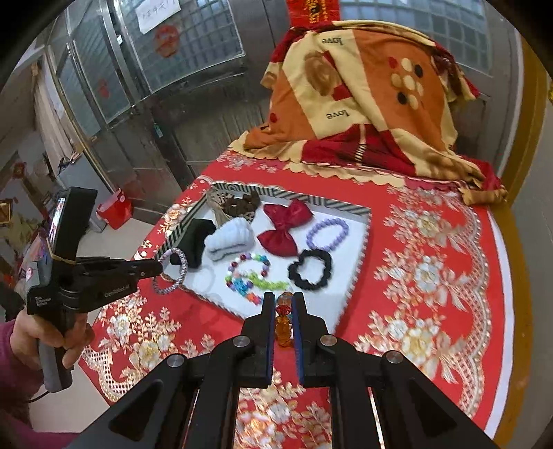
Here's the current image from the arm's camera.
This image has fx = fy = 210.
Q: Which one is farther, camera-wise: the point at column 226, row 85 or the point at column 139, row 368?
A: The point at column 226, row 85 is the more distant one.
Q: Please report the distance between the lens and the point at column 134, row 179. (in centimetres)
A: It's about 159.7 cm away.
Q: What depth does the camera see the point at column 133, row 190 at (centimetres)?
A: It's roughly 180.5 cm from the lens.
Q: Nearer to camera: the point at column 352, row 153, or the point at column 323, row 245?
A: The point at column 323, row 245, by the look of it.
Q: What is the direct line distance between the point at column 226, row 85 and the point at column 133, row 190 (centimetres)?
A: The distance is about 174.4 cm.
Q: Where along the depth axis is the point at column 227, row 262, counting from the camera (centimetres)?
A: About 35.1 cm from the camera.
